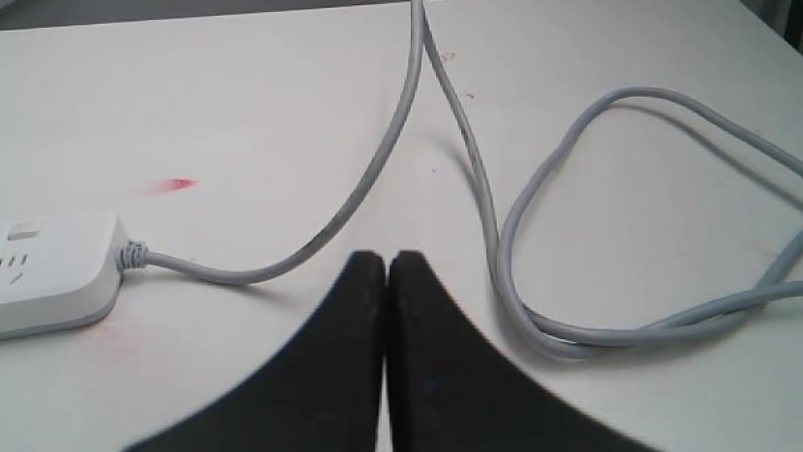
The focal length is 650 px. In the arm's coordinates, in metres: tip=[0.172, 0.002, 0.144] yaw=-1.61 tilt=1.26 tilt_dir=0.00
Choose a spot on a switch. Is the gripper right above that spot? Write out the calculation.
Switch: at (24, 229)
Where the gripper would land: below the image
Gap right in the image ≈ -0.213 m
Gap up in the image ≈ 0.189 m
Image right, in the arm's axes = (cos(yaw), sin(yaw)) = (cos(-1.61), sin(-1.61)) = (-0.039, -0.999)
Image up, in the arm's axes = (-sin(yaw), cos(yaw)) = (0.999, -0.039)
Move = gap right × image right + gap up × image up = -0.213 × (-0.039, -0.999) + 0.189 × (0.999, -0.039) = (0.197, 0.205) m
Target = tip + move = (0.172, 0.002) + (0.197, 0.205) = (0.369, 0.207) m
Distance to move = √(0.197² + 0.205²) = 0.284 m
Lined up (within 0.02 m)? 0.284 ≥ 0.02, so no
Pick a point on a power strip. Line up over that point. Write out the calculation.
Power strip: at (29, 276)
Where the gripper would land: below the image
Gap right in the image ≈ -0.193 m
Gap up in the image ≈ 0.153 m
Image right, in the arm's axes = (cos(yaw), sin(yaw)) = (cos(-1.61), sin(-1.61)) = (-0.039, -0.999)
Image up, in the arm's axes = (-sin(yaw), cos(yaw)) = (0.999, -0.039)
Move = gap right × image right + gap up × image up = -0.193 × (-0.039, -0.999) + 0.153 × (0.999, -0.039) = (0.160, 0.187) m
Target = tip + move = (0.172, 0.002) + (0.160, 0.187) = (0.332, 0.189) m
Distance to move = √(0.160² + 0.187²) = 0.246 m
Lined up already (within 0.02 m)? 0.246 ≥ 0.02, so no
